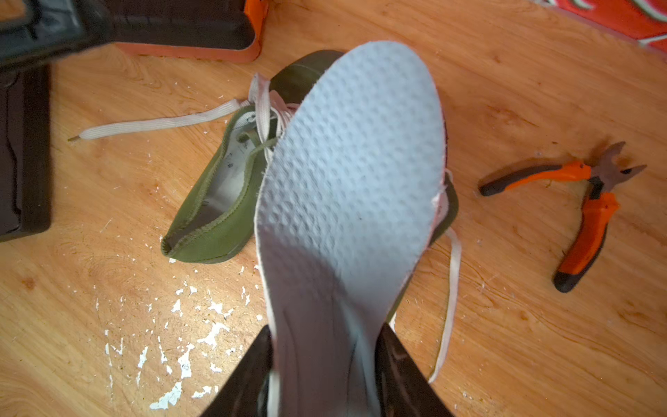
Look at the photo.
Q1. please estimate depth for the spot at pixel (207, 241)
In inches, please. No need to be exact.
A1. Roughly 8 in

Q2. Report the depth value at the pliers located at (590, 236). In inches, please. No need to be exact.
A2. Roughly 9 in

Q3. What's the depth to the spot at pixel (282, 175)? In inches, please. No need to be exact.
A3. Roughly 4 in

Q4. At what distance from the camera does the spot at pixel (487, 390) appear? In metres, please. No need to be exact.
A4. Roughly 0.23 m

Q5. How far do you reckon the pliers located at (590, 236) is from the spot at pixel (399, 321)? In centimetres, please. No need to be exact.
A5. Roughly 21 cm

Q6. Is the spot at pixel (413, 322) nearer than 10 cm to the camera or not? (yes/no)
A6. No

